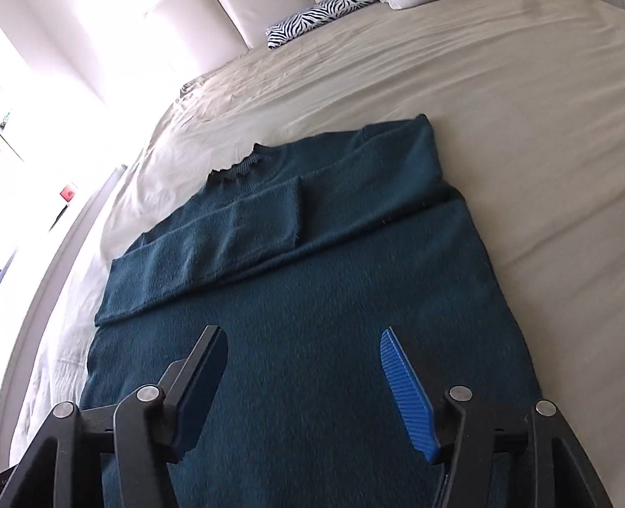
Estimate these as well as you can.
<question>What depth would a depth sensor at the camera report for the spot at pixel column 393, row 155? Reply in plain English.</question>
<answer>322mm, roughly.</answer>
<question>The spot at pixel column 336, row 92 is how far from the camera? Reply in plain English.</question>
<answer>Somewhere near 508mm.</answer>
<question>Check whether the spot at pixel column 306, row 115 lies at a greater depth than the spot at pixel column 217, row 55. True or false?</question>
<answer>false</answer>
